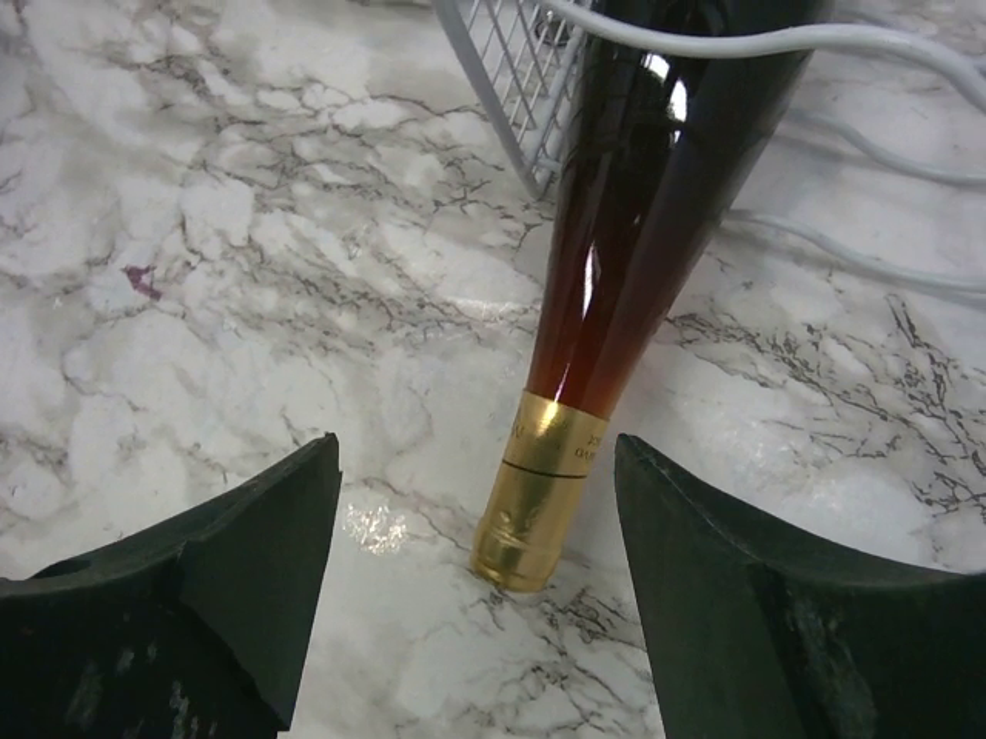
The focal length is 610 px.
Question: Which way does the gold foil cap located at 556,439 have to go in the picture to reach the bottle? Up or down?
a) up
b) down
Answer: a

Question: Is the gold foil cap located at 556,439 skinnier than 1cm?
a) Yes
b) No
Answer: b

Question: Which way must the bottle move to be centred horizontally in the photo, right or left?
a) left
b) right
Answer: a

